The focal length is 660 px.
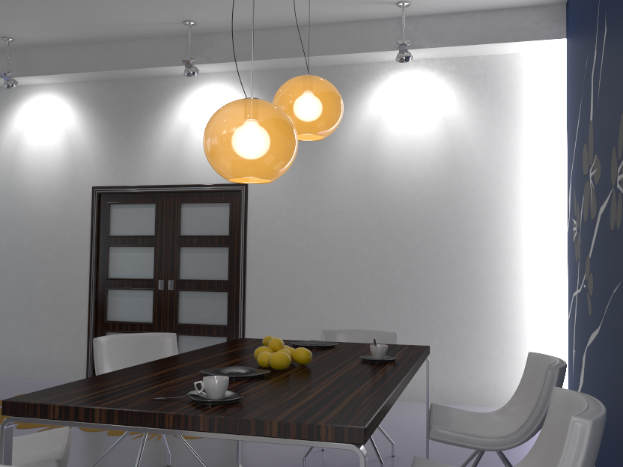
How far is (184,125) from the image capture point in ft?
22.5

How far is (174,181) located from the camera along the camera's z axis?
6847mm

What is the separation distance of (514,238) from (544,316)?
0.74 metres

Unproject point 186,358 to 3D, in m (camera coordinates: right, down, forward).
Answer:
(-0.58, 0.57, 3.05)

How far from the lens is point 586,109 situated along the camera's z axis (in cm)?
450

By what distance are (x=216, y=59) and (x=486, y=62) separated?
8.42 feet

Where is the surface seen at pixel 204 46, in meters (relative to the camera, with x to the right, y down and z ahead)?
(-1.05, -1.83, 6.52)

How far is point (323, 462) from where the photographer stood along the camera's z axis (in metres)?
4.12

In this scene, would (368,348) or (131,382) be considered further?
(368,348)

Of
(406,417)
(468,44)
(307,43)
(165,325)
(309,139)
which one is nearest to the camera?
(309,139)

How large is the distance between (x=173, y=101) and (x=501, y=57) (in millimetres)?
3283

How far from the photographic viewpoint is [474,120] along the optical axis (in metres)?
6.11

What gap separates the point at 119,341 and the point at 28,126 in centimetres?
441

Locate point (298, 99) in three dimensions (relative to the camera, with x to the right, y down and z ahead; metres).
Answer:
(-0.06, -0.64, 3.16)

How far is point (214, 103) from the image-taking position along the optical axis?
678 cm

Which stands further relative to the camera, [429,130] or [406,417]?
[429,130]

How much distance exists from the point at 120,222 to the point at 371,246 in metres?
2.69

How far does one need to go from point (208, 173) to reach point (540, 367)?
171 inches

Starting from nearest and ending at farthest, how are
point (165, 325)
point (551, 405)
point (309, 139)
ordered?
point (551, 405) → point (309, 139) → point (165, 325)

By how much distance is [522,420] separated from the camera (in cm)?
308

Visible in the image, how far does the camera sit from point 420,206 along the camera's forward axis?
20.3ft

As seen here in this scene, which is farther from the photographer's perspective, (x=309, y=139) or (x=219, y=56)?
(x=219, y=56)

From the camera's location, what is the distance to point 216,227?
6.74 meters
